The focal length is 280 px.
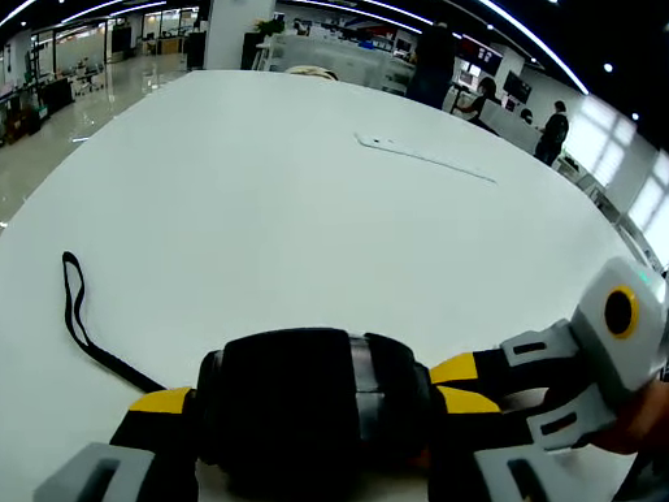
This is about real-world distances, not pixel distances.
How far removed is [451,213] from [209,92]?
21.41 inches

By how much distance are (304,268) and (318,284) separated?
0.02 meters

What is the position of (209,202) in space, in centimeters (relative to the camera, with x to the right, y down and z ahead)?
(-11.1, -4.5, 22.6)

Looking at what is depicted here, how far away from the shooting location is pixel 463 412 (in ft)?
0.24

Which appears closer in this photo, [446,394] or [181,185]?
[446,394]

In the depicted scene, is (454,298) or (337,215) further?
(337,215)

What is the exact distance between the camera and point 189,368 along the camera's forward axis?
12.5cm

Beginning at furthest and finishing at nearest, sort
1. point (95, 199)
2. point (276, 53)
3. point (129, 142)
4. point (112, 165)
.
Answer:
point (276, 53)
point (129, 142)
point (112, 165)
point (95, 199)

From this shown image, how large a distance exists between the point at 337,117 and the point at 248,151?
0.24 meters

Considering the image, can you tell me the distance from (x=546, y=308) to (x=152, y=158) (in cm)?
49.1

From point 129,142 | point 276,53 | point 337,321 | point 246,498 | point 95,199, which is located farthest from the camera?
point 276,53

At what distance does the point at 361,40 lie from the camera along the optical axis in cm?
421.6

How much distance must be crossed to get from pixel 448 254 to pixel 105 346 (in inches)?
11.49

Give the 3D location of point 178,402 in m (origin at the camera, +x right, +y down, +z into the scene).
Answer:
(-0.057, 0.054, 0.077)

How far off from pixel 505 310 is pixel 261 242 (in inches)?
8.97

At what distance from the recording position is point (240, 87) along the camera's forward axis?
0.55 meters

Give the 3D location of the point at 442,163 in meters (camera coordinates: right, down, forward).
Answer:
(0.191, -0.158, 0.444)

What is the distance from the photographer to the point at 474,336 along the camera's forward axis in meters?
0.19

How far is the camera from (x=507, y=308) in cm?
22.2

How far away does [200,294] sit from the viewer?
0.526ft

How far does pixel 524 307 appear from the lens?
229 mm

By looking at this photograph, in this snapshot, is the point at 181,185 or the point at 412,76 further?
the point at 412,76

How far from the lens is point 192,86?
20.67 inches
